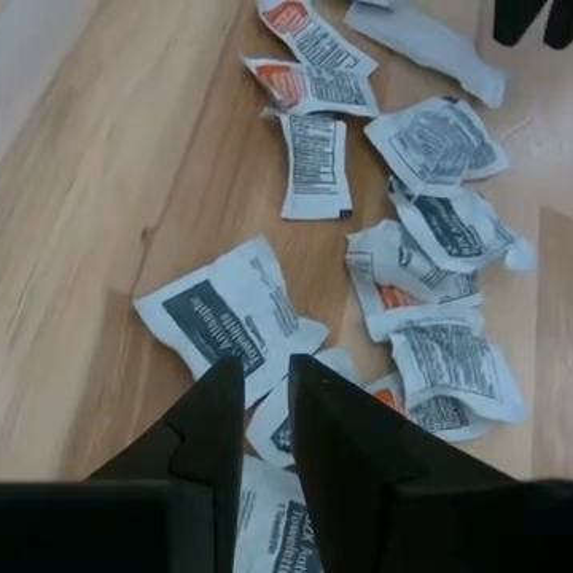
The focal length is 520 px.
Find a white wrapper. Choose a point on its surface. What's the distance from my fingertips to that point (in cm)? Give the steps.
Where the fingertips would meet: at (269, 381), depth ≈ 11.0 cm
White wrapper: at (220, 315), depth ≈ 17.6 cm
Ahead = object depth - fingertip depth = 17.6 - 11.0 = 6.6 cm
Right of the fingertips ≈ -1.0 cm
Down from the fingertips ≈ -1.1 cm
Total distance = √(ahead² + right² + down²) = √(6.6² + (-1.0)² + (-1.1)²) = 6.8 cm
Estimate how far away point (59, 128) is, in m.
0.187
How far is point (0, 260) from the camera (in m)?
0.165
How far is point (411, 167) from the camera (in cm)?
20.8
